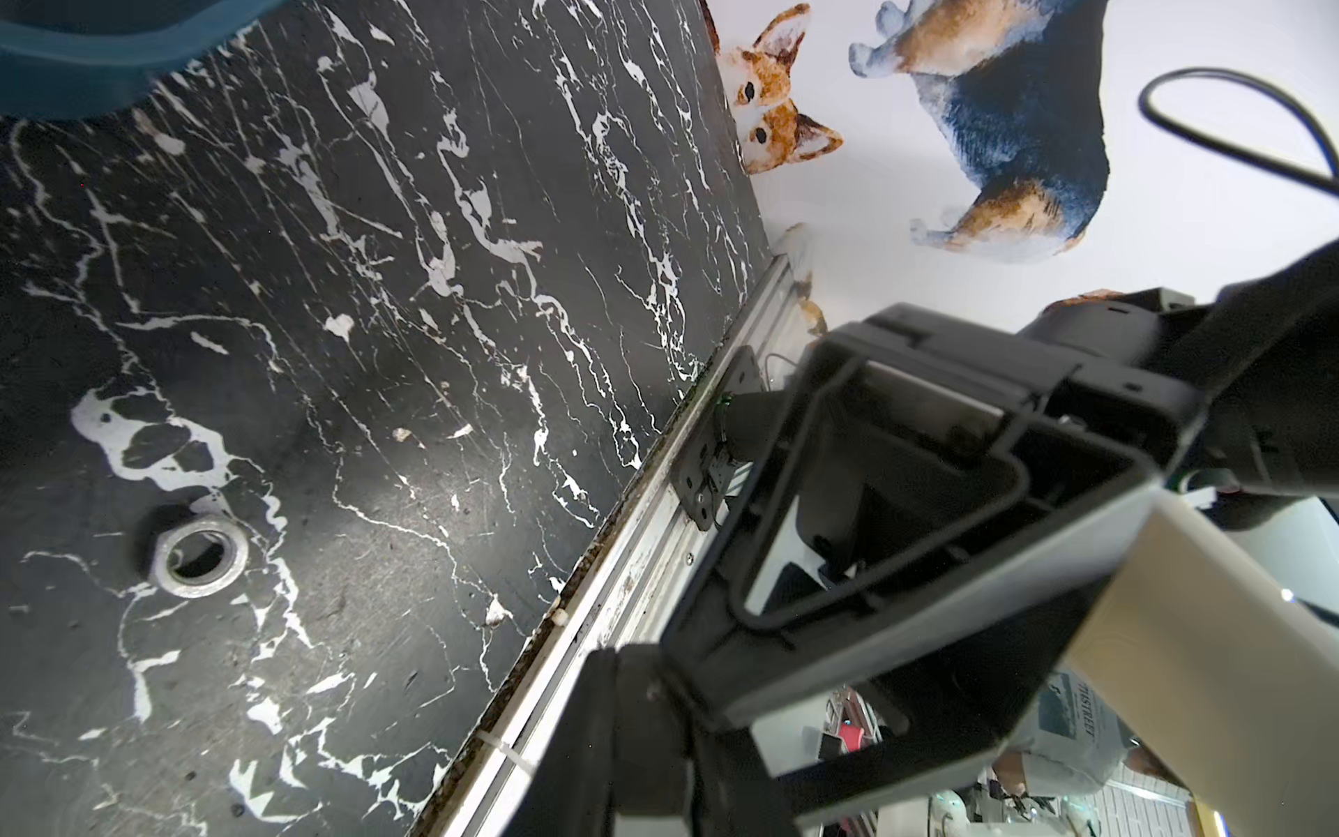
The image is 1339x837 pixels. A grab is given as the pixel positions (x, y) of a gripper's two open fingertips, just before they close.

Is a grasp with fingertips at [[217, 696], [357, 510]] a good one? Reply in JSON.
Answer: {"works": false, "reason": "misses"}

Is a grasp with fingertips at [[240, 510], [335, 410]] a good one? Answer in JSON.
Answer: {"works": false, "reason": "misses"}

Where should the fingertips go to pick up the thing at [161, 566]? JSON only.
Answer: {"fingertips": [[130, 622], [252, 492]]}

